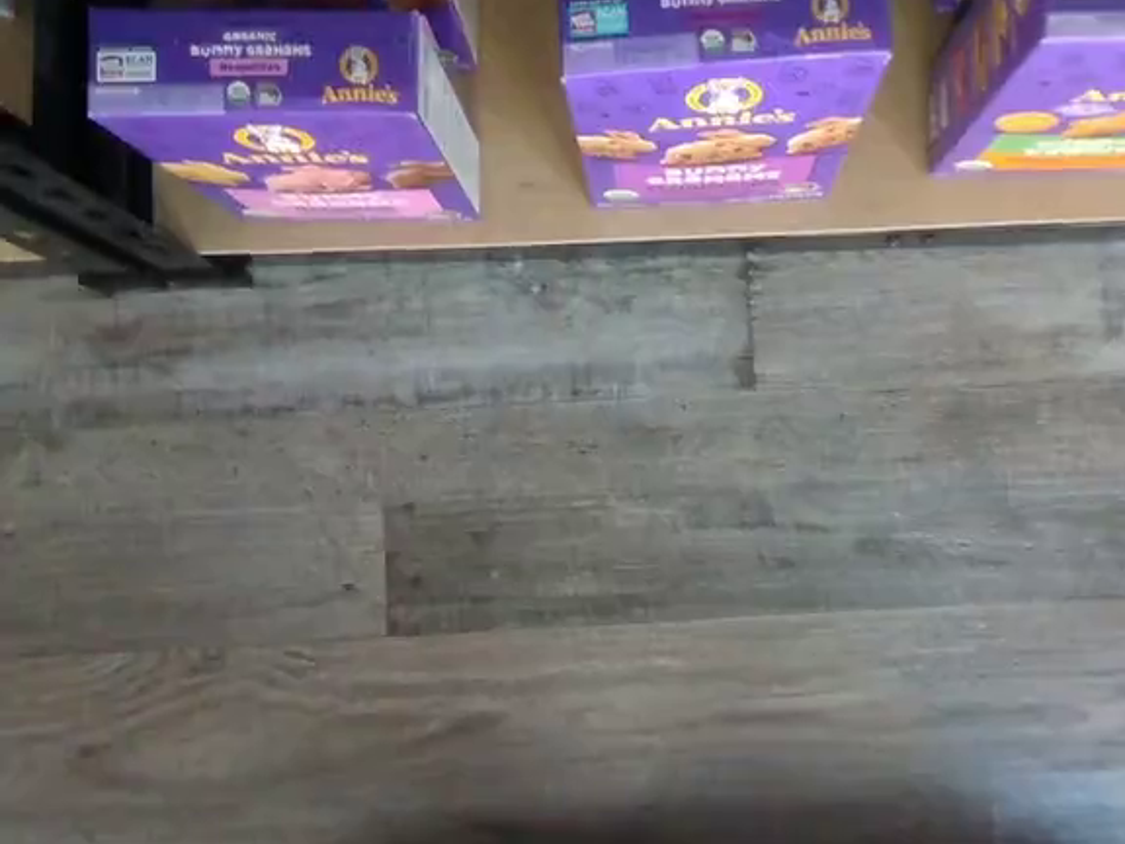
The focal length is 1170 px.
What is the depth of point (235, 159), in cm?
54.9
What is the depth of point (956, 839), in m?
0.717
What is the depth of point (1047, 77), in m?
0.530
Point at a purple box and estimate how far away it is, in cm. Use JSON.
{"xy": [723, 84], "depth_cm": 51.0}
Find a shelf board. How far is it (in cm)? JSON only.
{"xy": [887, 192], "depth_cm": 69.1}
